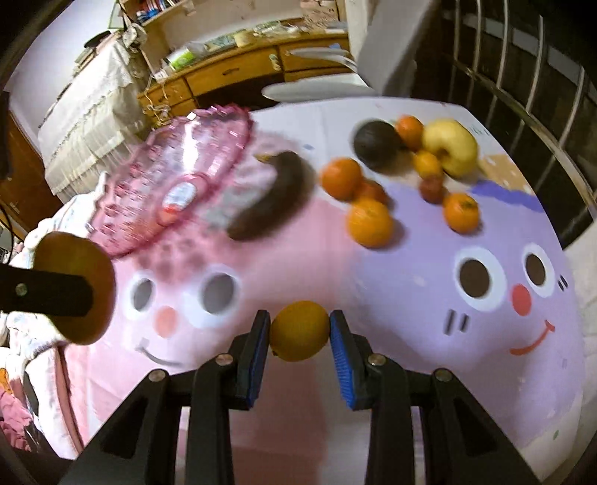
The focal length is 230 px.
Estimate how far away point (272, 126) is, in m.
0.341
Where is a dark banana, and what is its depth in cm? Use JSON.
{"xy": [268, 202], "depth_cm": 22.0}
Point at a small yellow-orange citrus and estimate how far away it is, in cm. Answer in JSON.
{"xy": [300, 330], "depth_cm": 11.3}
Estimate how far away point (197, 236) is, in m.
0.251
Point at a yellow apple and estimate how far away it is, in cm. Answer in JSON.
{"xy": [452, 147], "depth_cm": 18.6}
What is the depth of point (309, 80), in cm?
69.4
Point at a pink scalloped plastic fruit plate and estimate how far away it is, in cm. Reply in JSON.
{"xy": [178, 175], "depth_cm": 31.7}
